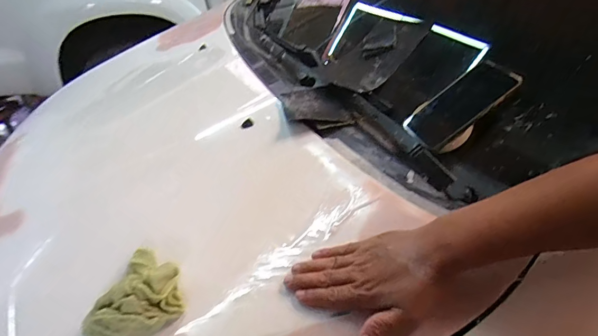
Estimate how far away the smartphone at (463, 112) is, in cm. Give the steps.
Opposite edges: (418, 139), (503, 66)
Actual size across the view: about 16.9 cm
Apparent size = sqrt((503 - 418)^2 + (139 - 66)^2) = 112 px
Focal length: about 380 px
Distance from the camera = focal length * actual size / apparent size = 380 * 16.9 / 112 = 57.3 cm
